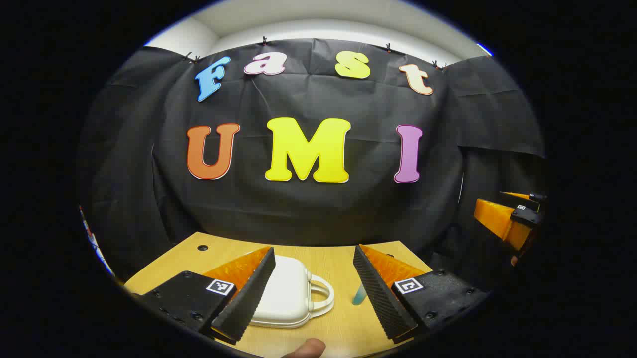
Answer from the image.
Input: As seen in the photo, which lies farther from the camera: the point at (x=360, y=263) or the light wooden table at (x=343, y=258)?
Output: The light wooden table at (x=343, y=258).
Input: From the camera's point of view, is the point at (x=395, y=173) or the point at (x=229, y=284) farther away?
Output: The point at (x=395, y=173).
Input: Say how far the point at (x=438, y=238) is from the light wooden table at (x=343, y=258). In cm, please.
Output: 59.4 cm.
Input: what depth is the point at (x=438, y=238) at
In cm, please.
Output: 66.5 cm.
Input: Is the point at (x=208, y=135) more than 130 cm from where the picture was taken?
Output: No.
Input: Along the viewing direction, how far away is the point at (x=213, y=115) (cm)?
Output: 57.9 cm.
